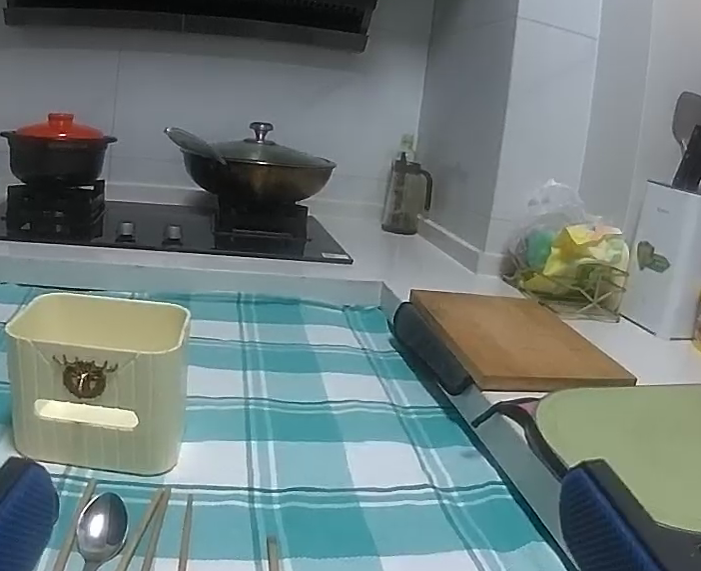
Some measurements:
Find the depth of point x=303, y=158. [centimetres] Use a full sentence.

Measured from the camera, point x=303, y=158 is 120.1 centimetres away.

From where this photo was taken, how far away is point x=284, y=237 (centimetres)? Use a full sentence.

From where the picture was taken, point x=284, y=237 is about 120.7 centimetres away.

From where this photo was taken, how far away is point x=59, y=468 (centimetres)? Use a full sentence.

Along the camera's viewing axis, point x=59, y=468 is 49.2 centimetres out.

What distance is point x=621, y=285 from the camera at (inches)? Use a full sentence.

The estimated depth of point x=621, y=285 from the camera is 38.9 inches.

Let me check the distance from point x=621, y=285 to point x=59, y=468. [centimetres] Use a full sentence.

distance from point x=621, y=285 to point x=59, y=468 is roughly 89.7 centimetres

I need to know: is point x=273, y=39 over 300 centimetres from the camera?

No

